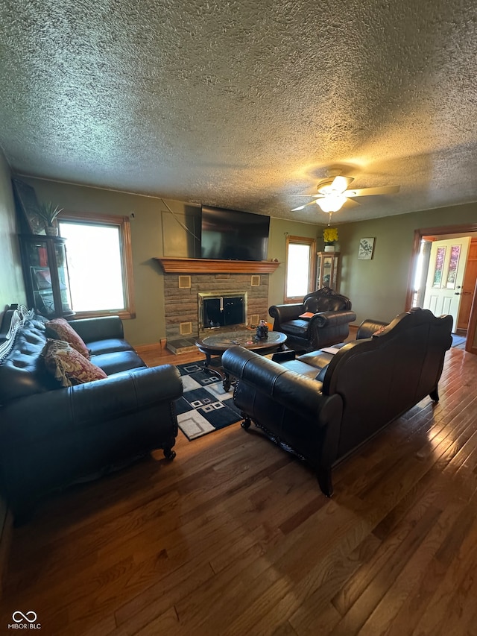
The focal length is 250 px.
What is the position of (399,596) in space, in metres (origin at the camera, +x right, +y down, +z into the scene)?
(0.69, 1.20, 1.09)

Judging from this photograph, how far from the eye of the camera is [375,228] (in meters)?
5.44

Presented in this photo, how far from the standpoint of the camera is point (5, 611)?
104 cm

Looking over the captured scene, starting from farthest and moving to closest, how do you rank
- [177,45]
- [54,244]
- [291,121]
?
[54,244] → [291,121] → [177,45]

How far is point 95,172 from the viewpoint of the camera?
9.97 feet

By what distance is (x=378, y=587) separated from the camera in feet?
3.68

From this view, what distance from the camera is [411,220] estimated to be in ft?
16.0

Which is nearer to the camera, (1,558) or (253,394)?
(1,558)

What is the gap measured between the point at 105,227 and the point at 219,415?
322 cm

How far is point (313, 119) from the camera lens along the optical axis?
1885mm

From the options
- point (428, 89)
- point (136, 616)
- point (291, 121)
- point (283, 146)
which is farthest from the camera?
point (283, 146)

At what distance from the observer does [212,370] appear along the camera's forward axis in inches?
127

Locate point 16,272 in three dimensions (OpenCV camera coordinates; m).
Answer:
(-2.35, -0.48, 2.69)

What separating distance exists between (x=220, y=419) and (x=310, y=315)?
9.22 feet

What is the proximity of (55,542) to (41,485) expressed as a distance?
292mm

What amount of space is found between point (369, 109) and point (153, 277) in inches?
137

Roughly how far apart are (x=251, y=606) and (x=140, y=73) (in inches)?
106

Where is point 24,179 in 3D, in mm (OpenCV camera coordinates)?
(-2642, -1715, 3145)

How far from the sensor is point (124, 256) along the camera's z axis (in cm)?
393

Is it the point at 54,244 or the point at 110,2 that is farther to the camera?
the point at 54,244

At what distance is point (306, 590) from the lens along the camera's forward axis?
111 cm

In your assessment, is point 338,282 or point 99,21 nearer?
point 99,21

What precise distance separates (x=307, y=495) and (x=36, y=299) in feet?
11.7
